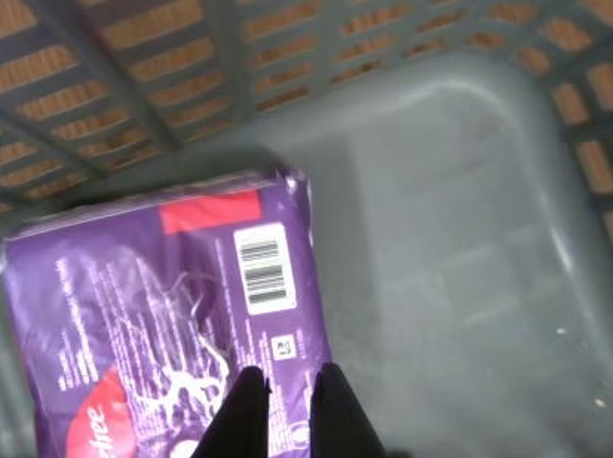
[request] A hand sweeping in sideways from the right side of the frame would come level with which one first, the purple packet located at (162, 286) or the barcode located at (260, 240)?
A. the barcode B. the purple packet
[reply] A. the barcode
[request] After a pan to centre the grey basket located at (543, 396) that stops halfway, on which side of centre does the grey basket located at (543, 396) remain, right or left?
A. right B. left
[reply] A. right
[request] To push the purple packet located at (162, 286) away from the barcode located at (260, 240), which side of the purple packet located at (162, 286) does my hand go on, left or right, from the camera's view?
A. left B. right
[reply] B. right
